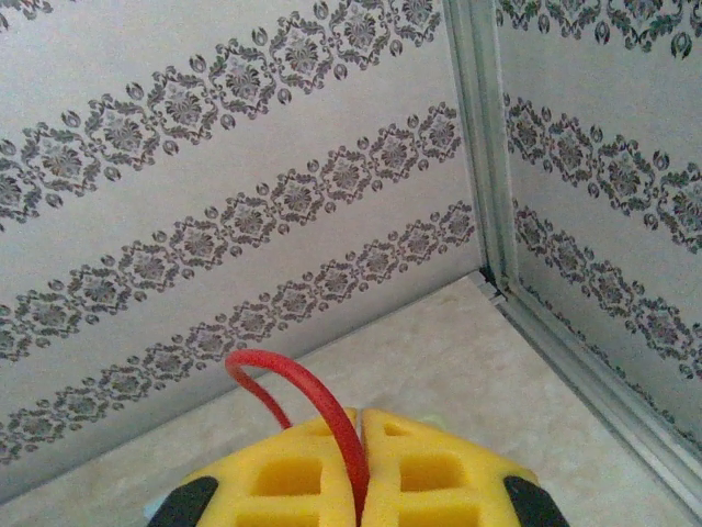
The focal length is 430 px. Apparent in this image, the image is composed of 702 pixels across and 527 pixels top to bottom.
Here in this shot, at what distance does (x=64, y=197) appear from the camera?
404 millimetres

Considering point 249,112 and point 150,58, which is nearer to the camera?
point 150,58

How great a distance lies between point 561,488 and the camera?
1.241 feet

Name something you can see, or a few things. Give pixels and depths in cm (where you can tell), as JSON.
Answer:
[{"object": "patterned wall", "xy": [219, 187], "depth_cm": 44.7}, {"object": "red cable", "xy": [307, 384]}, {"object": "metal corner post", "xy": [472, 144], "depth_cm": 50.1}, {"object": "pale table", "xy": [438, 362], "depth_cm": 51.2}]

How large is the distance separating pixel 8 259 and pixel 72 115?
6.43 inches

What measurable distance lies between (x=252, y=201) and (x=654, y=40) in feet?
1.20

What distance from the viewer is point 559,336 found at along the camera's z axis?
51.2 cm

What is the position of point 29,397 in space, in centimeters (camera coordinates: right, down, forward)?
(-38.5, 15.5, 51.0)

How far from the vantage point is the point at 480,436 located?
433 millimetres

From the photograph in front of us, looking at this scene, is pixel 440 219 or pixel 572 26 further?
pixel 440 219

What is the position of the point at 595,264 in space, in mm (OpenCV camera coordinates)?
(244, -4, 429)

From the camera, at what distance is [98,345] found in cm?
50.2

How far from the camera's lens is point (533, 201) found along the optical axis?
486mm

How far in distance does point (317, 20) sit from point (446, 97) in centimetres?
16.2

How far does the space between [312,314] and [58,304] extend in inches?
11.41

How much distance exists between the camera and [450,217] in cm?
56.5

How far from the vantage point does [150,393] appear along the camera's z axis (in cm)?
56.5

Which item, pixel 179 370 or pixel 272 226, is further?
pixel 179 370
